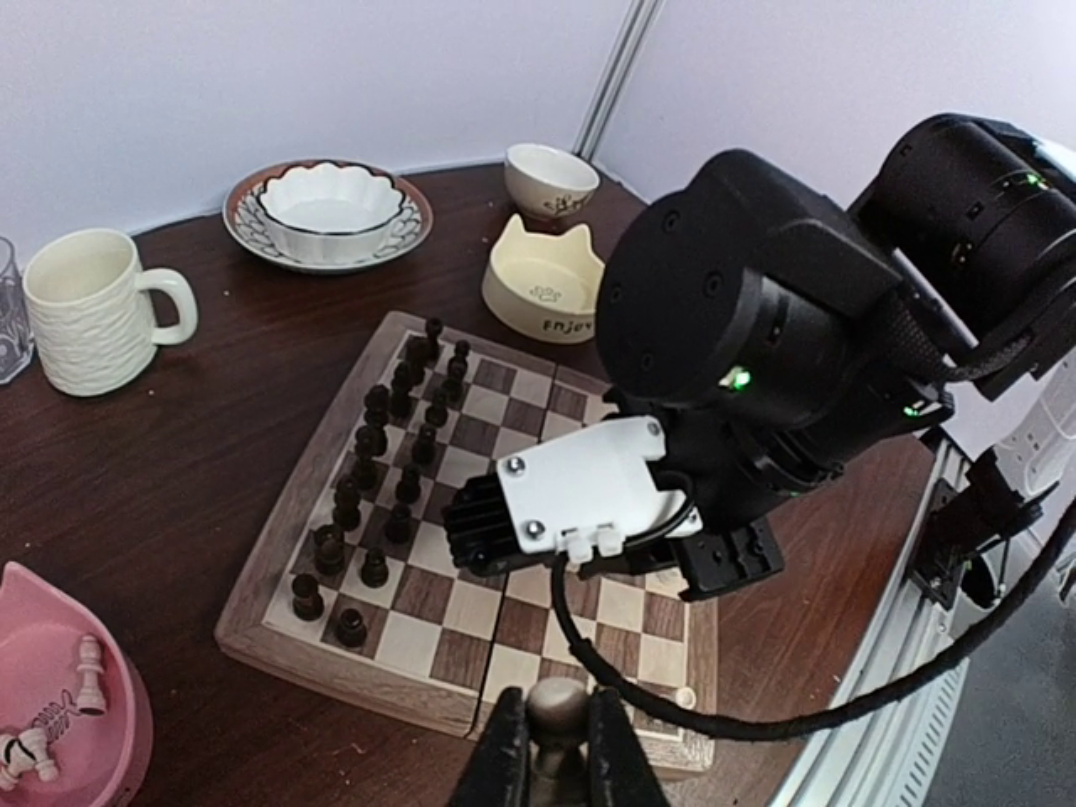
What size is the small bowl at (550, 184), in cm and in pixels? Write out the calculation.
Actual size ≈ 10.3 cm
Edge pixels: (505, 174), (593, 192)
Apparent size = √((593 − 505)² + (192 − 174)²) = 90 px
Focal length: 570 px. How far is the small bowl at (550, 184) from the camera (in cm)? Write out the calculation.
Distance = focal length × actual size / apparent size = 570 × 10.3 / 90 = 65.2 cm
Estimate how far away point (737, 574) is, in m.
0.227
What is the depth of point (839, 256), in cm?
11.8
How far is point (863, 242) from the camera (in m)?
0.123
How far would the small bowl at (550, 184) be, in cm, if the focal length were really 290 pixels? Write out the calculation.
Distance = focal length × actual size / apparent size = 290 × 10.3 / 90 = 33.2 cm
